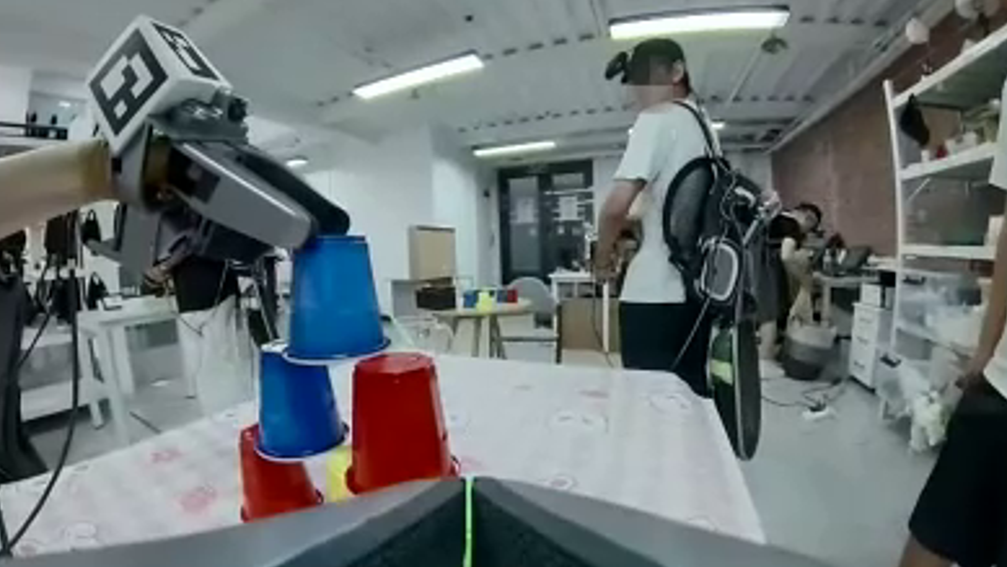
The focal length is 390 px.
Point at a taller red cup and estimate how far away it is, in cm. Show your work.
Location: (399, 418)
Opposite edges: (352, 427), (441, 410)
Apparent size = sqrt((441 - 352)**2 + (427 - 410)**2) = 91 px
Actual size ~ 5.4 cm
Depth = focal length * actual size / apparent size = 390 * 5.4 / 91 = 23.1 cm
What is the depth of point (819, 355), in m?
2.504
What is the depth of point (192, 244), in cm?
25.4
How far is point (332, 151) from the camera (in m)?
5.179
